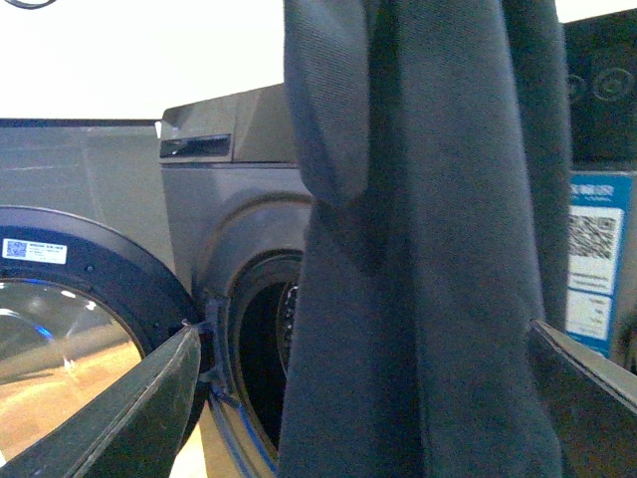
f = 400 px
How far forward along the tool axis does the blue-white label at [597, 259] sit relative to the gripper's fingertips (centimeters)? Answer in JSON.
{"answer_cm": 12.2}

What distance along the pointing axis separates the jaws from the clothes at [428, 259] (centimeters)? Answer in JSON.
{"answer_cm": 6.4}

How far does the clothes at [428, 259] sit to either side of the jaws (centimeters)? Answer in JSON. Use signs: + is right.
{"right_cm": 3.8}

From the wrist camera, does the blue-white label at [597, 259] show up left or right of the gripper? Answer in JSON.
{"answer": "right"}

